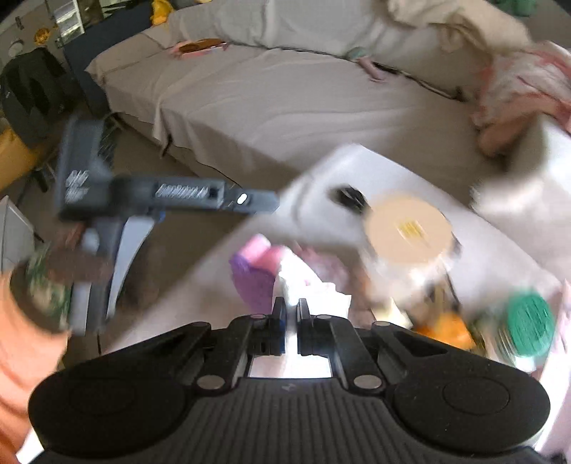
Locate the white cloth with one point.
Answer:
(314, 285)

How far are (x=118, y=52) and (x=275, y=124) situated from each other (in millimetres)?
1776

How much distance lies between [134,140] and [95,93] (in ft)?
2.28

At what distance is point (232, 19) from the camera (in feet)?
3.29

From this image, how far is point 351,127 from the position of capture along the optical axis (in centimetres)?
53.7

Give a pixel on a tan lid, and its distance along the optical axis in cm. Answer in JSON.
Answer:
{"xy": [407, 228], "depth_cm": 19.2}

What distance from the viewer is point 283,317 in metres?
0.12

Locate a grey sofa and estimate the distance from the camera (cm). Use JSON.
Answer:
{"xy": [285, 100], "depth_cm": 63.9}

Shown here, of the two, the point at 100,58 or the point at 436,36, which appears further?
the point at 100,58

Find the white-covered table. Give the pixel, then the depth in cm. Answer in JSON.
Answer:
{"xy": [500, 250], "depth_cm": 27.0}

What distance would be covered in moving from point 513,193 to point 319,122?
17.45 inches

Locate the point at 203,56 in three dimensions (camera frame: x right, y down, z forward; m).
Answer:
(-0.417, -0.905, 1.010)

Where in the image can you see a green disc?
[527,321]

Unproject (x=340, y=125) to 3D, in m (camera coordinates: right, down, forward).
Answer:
(0.112, -0.263, 0.546)

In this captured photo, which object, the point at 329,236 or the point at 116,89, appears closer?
the point at 329,236

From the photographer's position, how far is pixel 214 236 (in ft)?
3.17

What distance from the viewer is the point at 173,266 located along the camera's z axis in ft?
3.05

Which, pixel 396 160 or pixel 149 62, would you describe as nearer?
pixel 396 160

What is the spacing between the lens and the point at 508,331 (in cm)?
15.3

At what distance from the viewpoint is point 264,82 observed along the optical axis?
2.384 feet

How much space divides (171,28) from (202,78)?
3.716 feet

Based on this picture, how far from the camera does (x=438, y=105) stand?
584 millimetres
